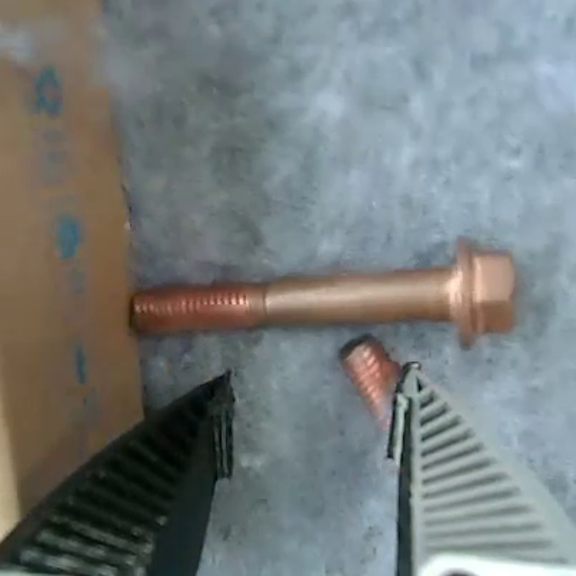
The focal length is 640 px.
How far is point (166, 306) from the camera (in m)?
0.132
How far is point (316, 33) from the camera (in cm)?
11.3
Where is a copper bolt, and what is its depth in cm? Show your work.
Pixel: (325, 299)
Edge pixels: (191, 285), (515, 292)
Span in pixels = √((515 − 191)² + (292 − 285)²) = 324 px
Physical span ≈ 6.2 cm
Depth = focal length × physical span / span in pixels = 640 × 6.2 / 324 = 12.2 cm
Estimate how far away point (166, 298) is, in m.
0.132
